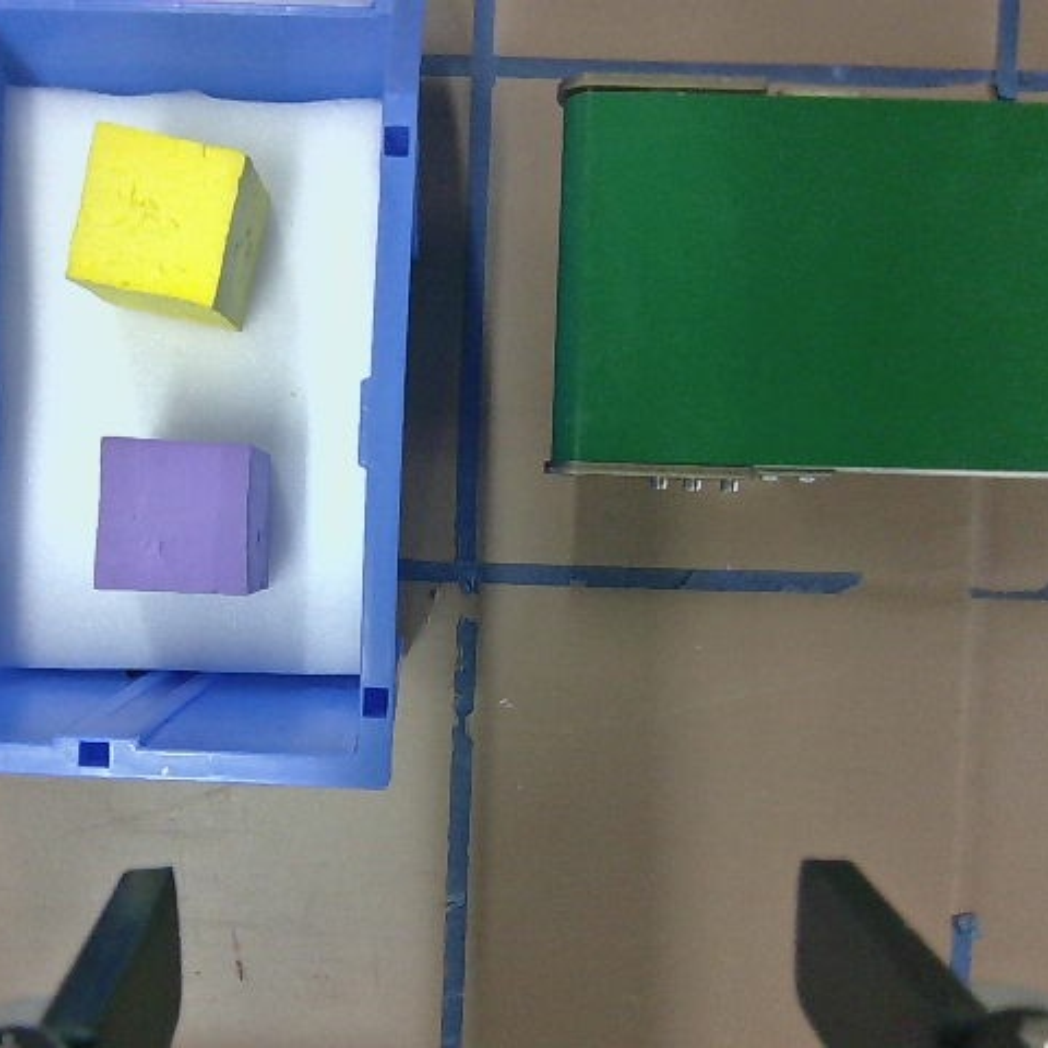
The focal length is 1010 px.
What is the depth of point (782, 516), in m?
0.468
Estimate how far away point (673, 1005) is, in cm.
47.4
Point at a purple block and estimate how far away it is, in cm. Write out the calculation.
Position in the image: (184, 507)
Endpoints: (99, 512), (267, 520)
Span in the image = sqrt((267 - 99)^2 + (520 - 512)^2) = 168 px
Actual span ≈ 6.6 cm
Depth = focal length * actual span / span in the image = 1010 * 6.6 / 168 = 39.7 cm
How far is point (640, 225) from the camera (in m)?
0.400
